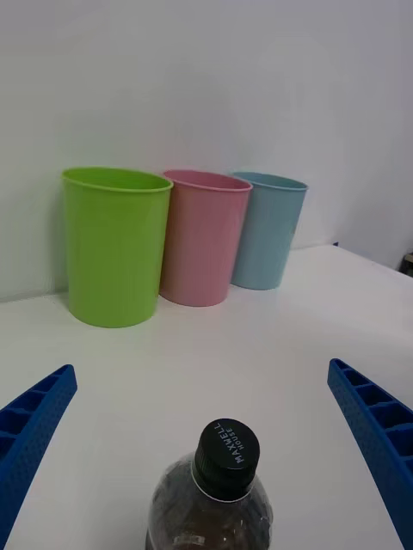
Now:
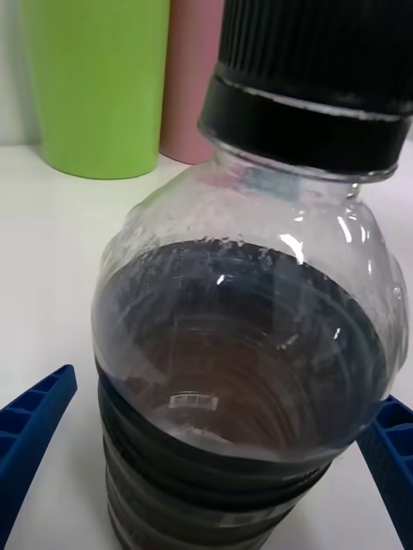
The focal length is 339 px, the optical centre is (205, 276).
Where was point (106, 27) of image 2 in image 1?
[125, 236]
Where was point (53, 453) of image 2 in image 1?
out of view
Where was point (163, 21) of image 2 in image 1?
[165, 221]
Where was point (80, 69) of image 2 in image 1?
[105, 260]
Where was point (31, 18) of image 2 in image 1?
[74, 230]
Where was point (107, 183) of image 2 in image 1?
[119, 332]
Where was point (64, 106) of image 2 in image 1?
[91, 281]
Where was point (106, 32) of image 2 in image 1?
[125, 238]
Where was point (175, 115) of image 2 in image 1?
[172, 270]
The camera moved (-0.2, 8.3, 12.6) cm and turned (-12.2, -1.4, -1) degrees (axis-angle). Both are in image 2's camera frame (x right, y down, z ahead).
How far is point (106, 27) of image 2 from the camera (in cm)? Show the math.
In image 1: (125, 236)
Lens distortion: too large to triangulate
Depth ≈ 31.8 cm
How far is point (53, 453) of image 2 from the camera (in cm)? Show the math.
In image 1: out of view, so can't triangulate
Depth ≈ 15.8 cm
